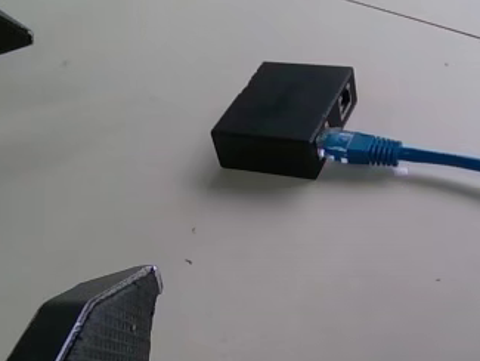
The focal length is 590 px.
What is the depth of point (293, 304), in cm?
18.8
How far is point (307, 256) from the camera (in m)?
0.20
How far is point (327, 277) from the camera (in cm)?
19.4
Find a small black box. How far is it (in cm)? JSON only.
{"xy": [266, 133], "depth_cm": 23.2}
